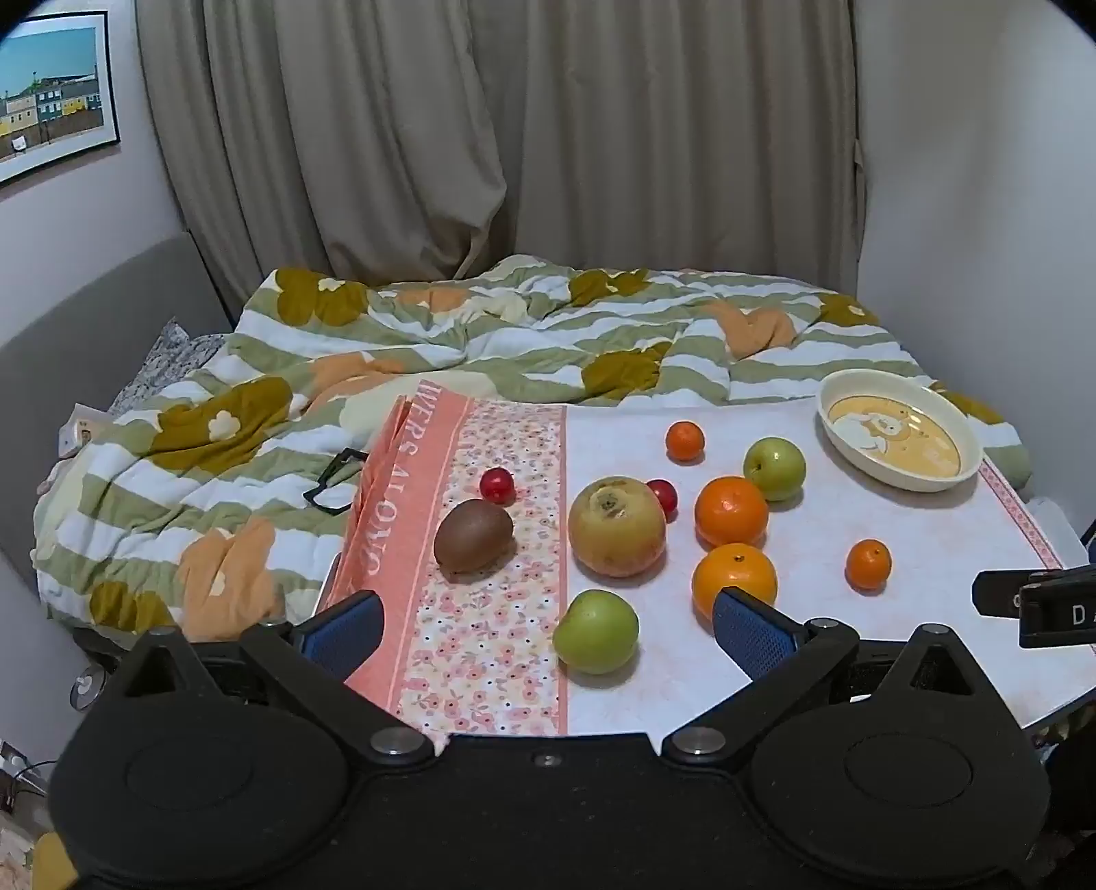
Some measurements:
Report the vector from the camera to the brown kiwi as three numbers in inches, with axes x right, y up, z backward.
(-2.2, -1.7, -14.7)
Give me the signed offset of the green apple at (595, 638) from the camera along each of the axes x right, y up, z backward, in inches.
(1.1, -3.7, -11.4)
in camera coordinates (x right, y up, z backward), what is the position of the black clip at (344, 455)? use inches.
(-13.9, 1.5, -32.8)
